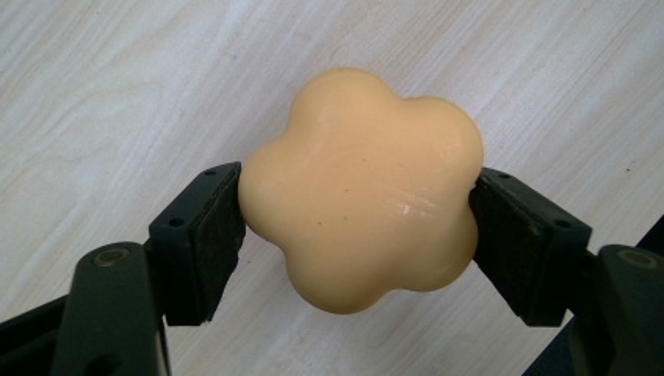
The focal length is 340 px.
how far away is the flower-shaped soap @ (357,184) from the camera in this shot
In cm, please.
7.4 centimeters
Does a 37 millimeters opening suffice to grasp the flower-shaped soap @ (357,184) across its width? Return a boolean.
false
